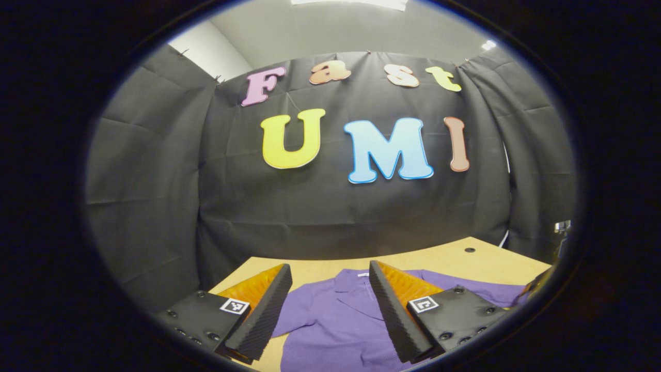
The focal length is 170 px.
the point at x=412, y=91 observed depth ... 70.6 centimeters.
the point at x=341, y=254 observed depth ... 75.5 centimeters.
the point at x=211, y=234 observed depth ... 87.5 centimeters.
the point at x=298, y=269 observed depth ... 62.2 centimeters.
the point at x=337, y=136 observed depth ... 78.5 centimeters.
the point at x=336, y=293 observed depth ... 41.5 centimeters.
